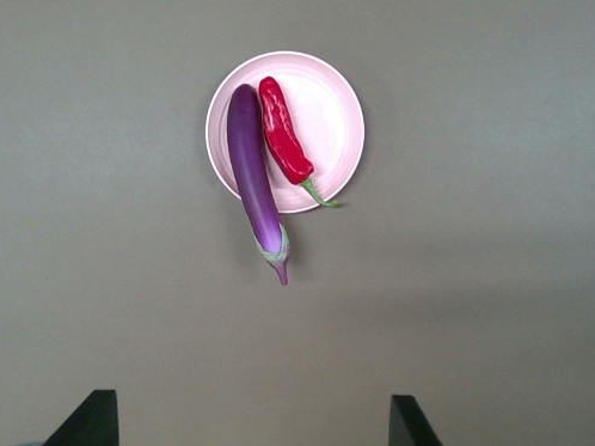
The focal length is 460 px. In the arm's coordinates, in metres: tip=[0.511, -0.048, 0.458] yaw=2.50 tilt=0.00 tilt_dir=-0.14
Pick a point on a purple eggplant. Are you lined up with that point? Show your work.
Purple eggplant: at (244, 116)
Going straight down, the gripper lands at: (275, 269)
Gap right in the image ≈ -0.034 m
Gap up in the image ≈ 0.183 m
Image right, in the arm's axes = (cos(yaw), sin(yaw)) = (cos(2.50), sin(2.50)) = (-0.801, 0.598)
Image up, in the arm's axes = (-sin(yaw), cos(yaw)) = (-0.598, -0.801)
Move = gap right × image right + gap up × image up = -0.034 × (-0.801, 0.598) + 0.183 × (-0.598, -0.801) = (-0.082, -0.167) m
Target = tip + move = (0.511, -0.048) + (-0.082, -0.167) = (0.429, -0.215) m
Distance to move = √((-0.082)² + (-0.167)²) = 0.186 m
Lined up (within 0.02 m)? 0.186 ≥ 0.02, so no
